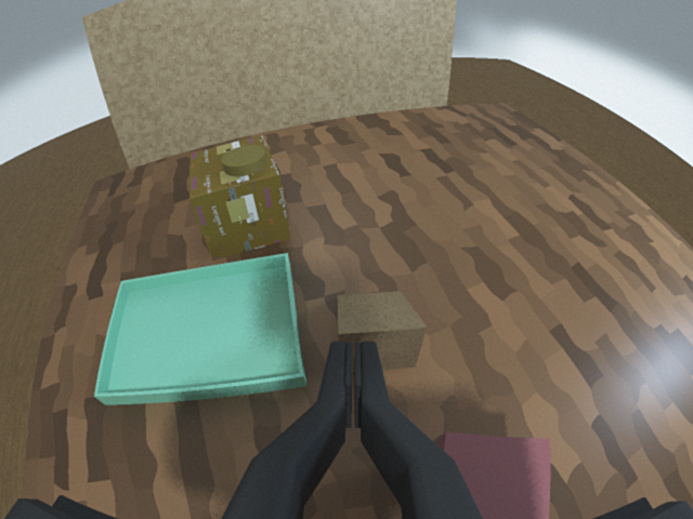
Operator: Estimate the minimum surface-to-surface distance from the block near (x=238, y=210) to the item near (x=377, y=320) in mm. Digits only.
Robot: 70
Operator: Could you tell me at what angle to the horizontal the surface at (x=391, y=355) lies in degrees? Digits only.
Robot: 90
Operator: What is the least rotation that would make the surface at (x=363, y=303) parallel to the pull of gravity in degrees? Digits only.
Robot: 54
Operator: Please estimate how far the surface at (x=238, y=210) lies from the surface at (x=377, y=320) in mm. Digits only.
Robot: 131
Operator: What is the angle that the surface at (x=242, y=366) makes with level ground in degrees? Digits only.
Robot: 0
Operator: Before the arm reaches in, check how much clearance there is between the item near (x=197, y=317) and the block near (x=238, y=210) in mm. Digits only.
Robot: 19
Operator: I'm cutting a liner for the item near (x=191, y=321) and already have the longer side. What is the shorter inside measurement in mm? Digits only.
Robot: 93
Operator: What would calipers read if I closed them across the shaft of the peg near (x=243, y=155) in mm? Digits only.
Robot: 33
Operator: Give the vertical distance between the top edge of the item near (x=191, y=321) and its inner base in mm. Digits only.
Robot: 11
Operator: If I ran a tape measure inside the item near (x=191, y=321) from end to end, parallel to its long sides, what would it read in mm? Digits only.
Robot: 131
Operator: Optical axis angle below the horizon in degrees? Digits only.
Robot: 45
